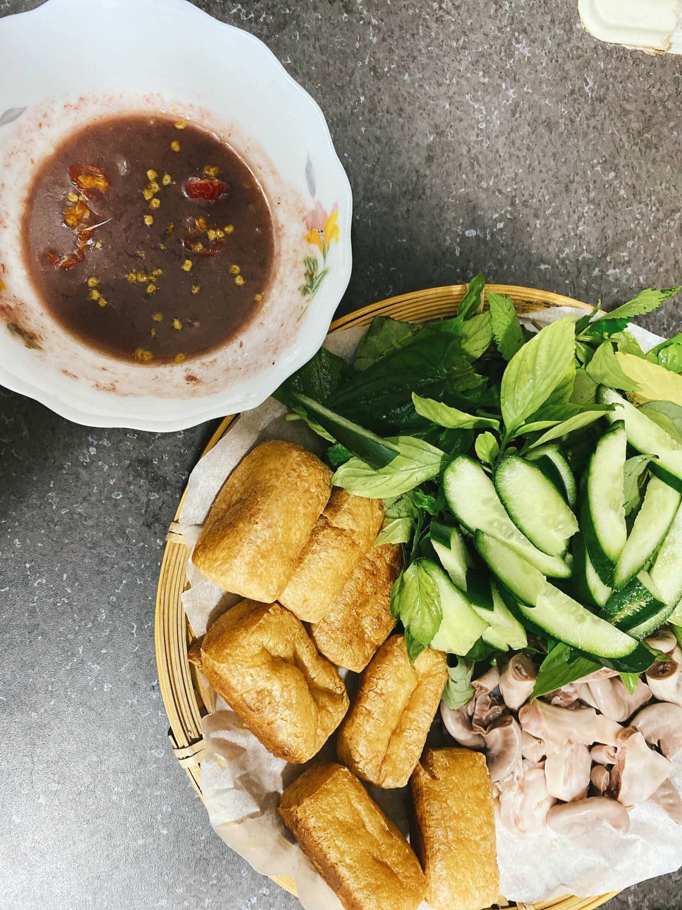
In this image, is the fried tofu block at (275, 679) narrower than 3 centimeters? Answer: no
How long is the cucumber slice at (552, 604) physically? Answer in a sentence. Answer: I'd guess 7.4 centimeters.
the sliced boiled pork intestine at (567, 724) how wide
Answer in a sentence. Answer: I'd estimate 1.7 centimeters.
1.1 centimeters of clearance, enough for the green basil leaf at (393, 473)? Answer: no
